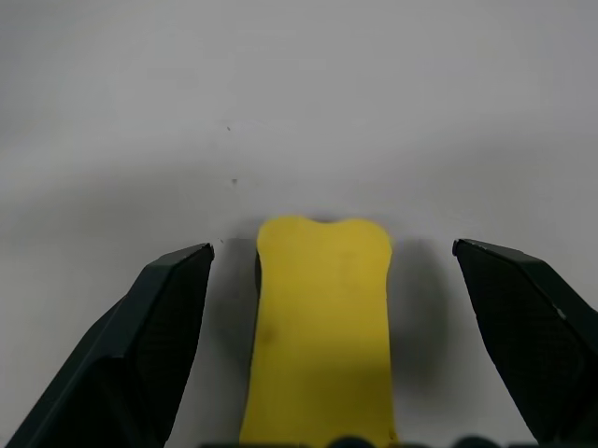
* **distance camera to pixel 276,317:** 0.096 meters
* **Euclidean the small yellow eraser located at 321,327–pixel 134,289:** 0.047 meters
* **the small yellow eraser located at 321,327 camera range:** 0.095 meters
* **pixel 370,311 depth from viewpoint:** 0.098 meters
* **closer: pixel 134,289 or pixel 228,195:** pixel 134,289
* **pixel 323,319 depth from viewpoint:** 0.096 meters
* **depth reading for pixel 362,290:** 0.100 meters
